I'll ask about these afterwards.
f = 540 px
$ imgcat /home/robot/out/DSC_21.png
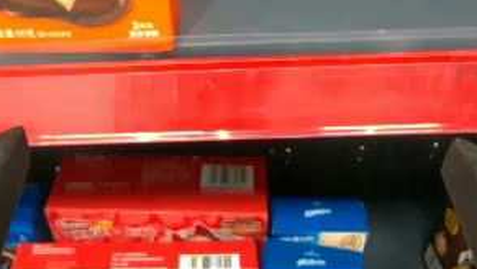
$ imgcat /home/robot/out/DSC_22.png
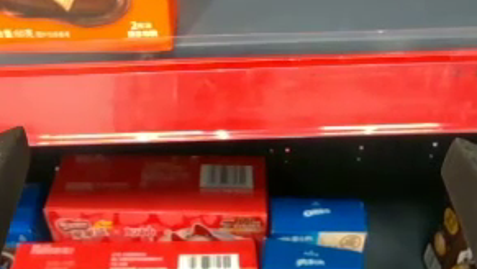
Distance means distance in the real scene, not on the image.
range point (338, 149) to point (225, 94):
48.4 cm
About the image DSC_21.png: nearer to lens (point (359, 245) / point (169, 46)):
Point (169, 46)
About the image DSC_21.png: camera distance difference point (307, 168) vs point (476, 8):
44.7 cm
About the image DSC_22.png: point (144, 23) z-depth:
25.6 cm
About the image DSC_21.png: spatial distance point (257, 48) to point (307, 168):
49.5 cm
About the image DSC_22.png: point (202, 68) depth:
26.5 cm
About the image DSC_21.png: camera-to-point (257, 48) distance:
27.2 cm
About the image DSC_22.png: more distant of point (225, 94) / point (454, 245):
Point (454, 245)
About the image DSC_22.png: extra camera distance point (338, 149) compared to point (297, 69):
46.6 cm
